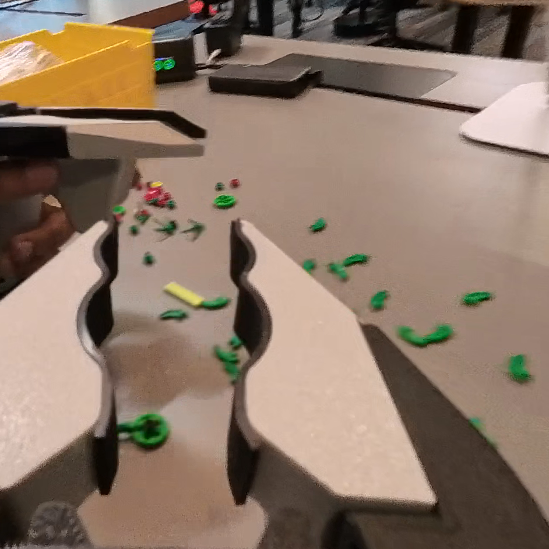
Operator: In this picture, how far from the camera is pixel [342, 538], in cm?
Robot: Roughly 6.9 cm
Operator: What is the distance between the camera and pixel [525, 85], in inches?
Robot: Roughly 22.6 in
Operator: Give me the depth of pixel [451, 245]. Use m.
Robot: Roughly 0.362 m
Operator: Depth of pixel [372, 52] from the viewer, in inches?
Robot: Roughly 28.8 in
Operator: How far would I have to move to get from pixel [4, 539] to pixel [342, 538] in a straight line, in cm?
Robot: Roughly 4.6 cm
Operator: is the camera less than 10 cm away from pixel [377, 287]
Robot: No
